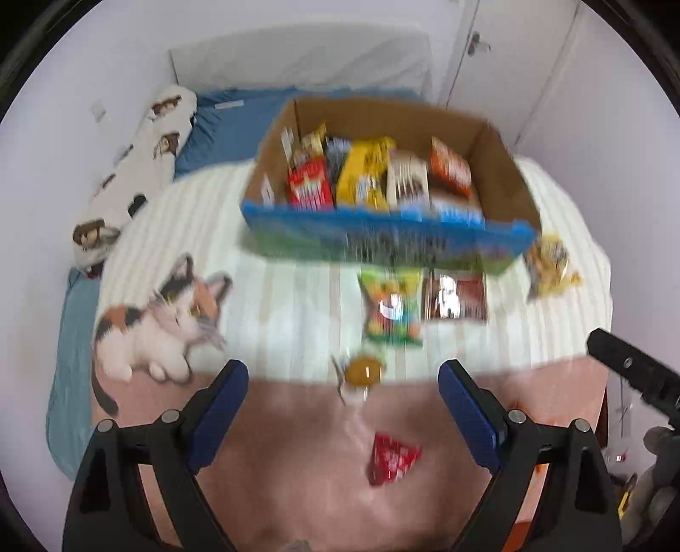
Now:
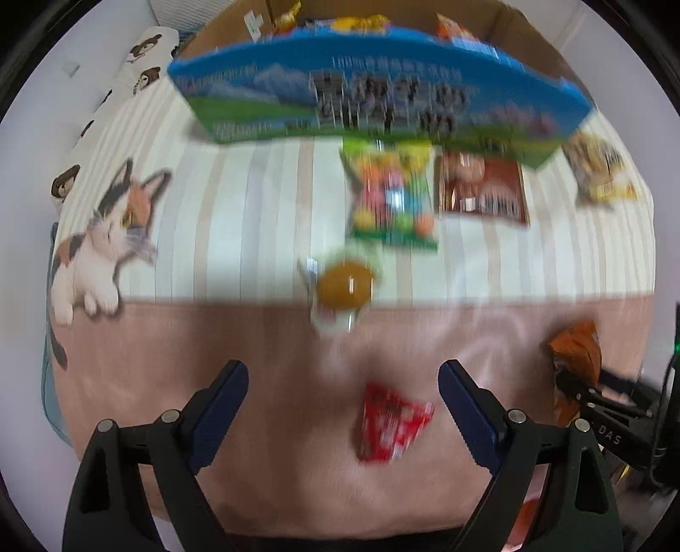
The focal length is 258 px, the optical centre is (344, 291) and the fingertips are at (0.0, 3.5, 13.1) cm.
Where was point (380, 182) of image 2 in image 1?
[385, 302]
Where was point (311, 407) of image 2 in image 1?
[339, 450]
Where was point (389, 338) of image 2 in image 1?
[391, 403]
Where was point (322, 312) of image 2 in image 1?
[348, 388]
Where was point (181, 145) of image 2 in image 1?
[235, 252]
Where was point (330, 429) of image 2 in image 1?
[351, 464]
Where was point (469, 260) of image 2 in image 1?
[444, 351]
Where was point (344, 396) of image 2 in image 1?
[361, 443]
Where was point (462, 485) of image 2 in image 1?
[446, 506]
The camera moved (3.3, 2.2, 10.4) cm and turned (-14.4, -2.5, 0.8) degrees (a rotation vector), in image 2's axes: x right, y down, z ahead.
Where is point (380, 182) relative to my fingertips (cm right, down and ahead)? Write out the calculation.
Same point in image 1: (385, 302)
Lens distortion: too large to triangulate
Depth by eye: about 18.6 cm
Right of the camera: about 2.8 cm
Down from the camera: about -8.5 cm
Offset = (right, down, depth) - fingertips = (2.8, -8.5, 18.6) - (0.0, 3.5, 13.1) = (2.8, -12.0, 5.5) cm
Between the fingers? no
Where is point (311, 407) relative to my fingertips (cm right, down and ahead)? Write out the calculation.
Same point in image 1: (339, 450)
Lens distortion: large, but it has little effect on this depth
Without the rotation = (339, 450) rotated by (14.4, 2.5, -0.8) degrees = (352, 371)
Shift in x = 352 - 311 = 41 px
Pixels from centre = 352 - 344 = 8 px
Depth = (focal length * move right - pixels from centre * move ahead) / shift = (258 * 3.3 - 8 * 10.4) / 41 = (851.4 - 83.2) / 41 = 768.2 / 41 = 18.7 cm
Right of the camera: about -2.6 cm
Down from the camera: about 9.2 cm
Offset = (right, down, depth) - fingertips = (-2.6, 9.2, 18.7) - (0.0, 3.5, 13.1) = (-2.6, 5.7, 5.6) cm
Between the fingers? no
